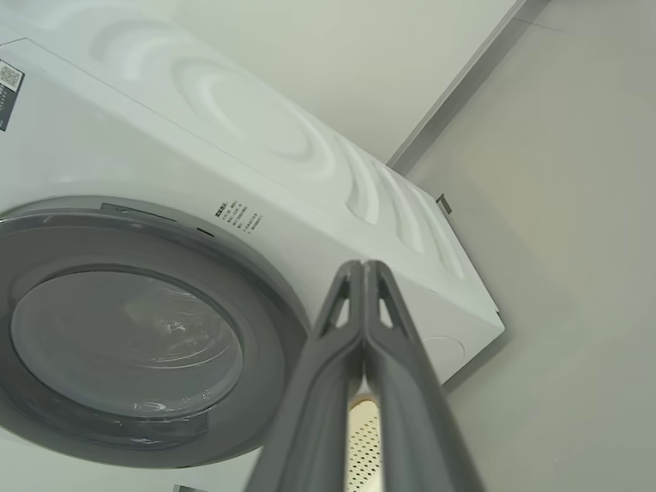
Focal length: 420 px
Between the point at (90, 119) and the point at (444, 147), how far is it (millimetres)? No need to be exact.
812mm.
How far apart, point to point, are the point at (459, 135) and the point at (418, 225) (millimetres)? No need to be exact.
394mm.
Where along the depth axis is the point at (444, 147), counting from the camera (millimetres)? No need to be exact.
1032mm.
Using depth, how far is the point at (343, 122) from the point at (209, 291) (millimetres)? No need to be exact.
694mm.
